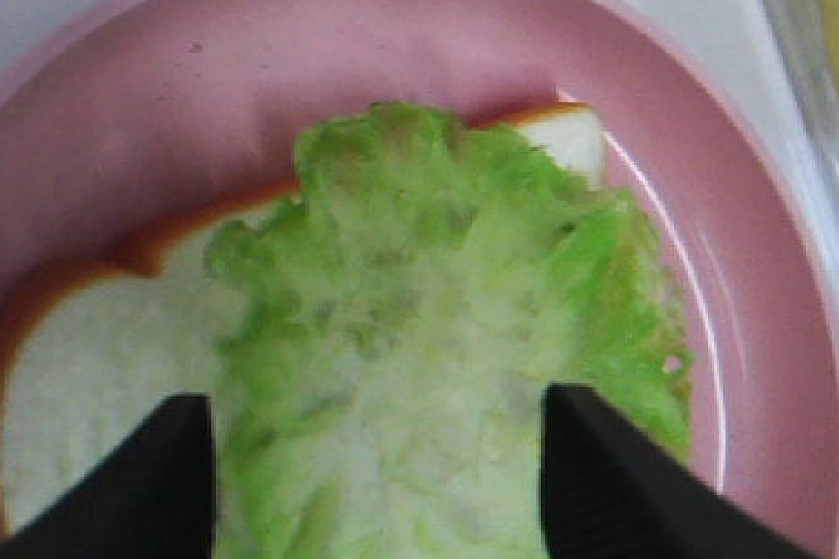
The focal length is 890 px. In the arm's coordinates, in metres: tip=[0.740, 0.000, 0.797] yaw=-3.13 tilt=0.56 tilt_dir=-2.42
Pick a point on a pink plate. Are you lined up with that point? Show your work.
Pink plate: at (166, 104)
Where the gripper would land: (271, 397)
Error right in the picture ≈ -0.014 m
Error up in the picture ≈ 0.051 m
Picture right, in the arm's axes = (cos(yaw), sin(yaw)) = (cos(-3.13), sin(-3.13)) = (-1.000, -0.012)
Picture up, in the arm's axes = (-sin(yaw), cos(yaw)) = (0.012, -1.000)
Move = error right × picture right + error up × picture up = -0.014 × (-1.000, -0.012) + 0.051 × (0.012, -1.000) = (0.015, -0.051) m
Target = tip + move = (0.740, 0.000) + (0.015, -0.051) = (0.755, -0.051) m
Distance to move = √(0.015² + (-0.051)²) = 0.053 m
Lined up (within 0.02 m)? 0.053 ≥ 0.02, so no
